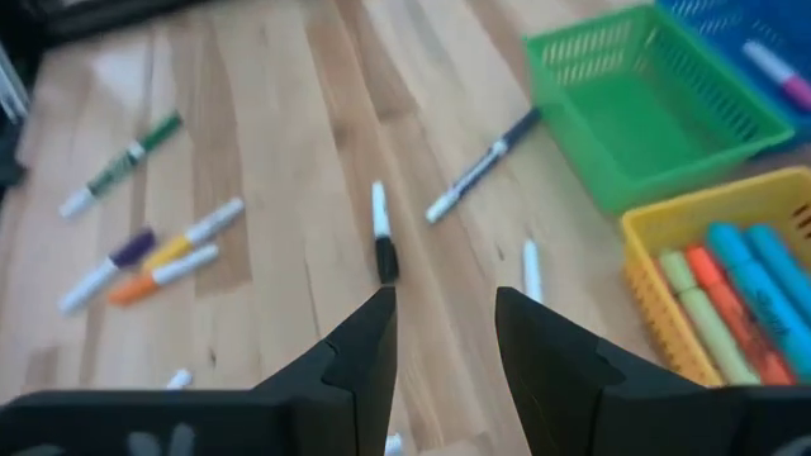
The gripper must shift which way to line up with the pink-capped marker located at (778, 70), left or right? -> right
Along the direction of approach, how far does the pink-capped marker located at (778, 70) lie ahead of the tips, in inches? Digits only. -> 10.0
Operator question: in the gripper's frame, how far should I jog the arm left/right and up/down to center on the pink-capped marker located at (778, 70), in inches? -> 11.2 right, then 2.4 up
